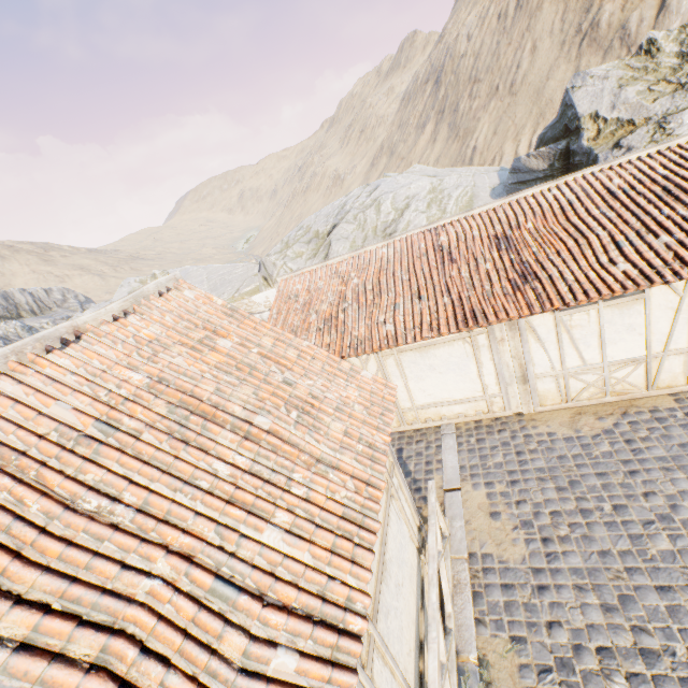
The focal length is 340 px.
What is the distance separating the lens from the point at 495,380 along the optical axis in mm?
8250

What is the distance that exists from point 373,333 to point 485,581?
4910 millimetres

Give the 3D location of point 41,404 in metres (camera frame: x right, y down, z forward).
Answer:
(-2.95, 0.59, 3.35)

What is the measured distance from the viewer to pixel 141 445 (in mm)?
3389

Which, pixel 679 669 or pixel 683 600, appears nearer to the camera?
pixel 679 669

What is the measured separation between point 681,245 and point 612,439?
150 inches

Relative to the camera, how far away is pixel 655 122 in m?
12.3

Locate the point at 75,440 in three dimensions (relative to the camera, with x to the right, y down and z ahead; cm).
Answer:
(-250, 90, 321)

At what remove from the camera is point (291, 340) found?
19.4ft

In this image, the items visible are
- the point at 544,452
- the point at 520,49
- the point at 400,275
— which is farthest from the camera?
the point at 520,49

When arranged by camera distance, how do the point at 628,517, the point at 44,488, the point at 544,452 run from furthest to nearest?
the point at 544,452, the point at 628,517, the point at 44,488

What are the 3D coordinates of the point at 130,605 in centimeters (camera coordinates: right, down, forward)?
(-152, 186, 245)

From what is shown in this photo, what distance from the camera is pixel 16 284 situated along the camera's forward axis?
224 ft

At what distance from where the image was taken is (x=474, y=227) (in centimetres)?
891

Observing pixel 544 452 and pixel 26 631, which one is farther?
pixel 544 452

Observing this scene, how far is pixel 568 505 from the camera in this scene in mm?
6164

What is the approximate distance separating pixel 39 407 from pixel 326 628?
3.32m

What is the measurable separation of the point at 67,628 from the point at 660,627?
6.52 m

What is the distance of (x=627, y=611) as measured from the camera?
4668mm

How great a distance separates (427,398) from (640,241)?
537cm

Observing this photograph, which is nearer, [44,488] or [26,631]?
[26,631]

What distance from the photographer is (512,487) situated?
6867 mm

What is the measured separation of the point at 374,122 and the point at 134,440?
9306 centimetres
